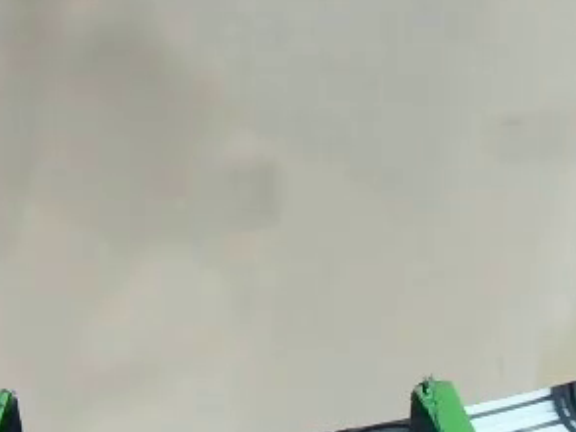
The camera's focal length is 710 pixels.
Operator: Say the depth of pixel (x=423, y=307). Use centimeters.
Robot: 35.7 centimeters.
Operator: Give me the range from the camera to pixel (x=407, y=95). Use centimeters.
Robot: 32.0 centimeters.
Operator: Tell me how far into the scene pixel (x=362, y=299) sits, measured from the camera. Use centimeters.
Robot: 35.0 centimeters.
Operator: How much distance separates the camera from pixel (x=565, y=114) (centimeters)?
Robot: 33.6 centimeters.
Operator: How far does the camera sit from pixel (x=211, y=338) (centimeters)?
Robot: 34.4 centimeters.
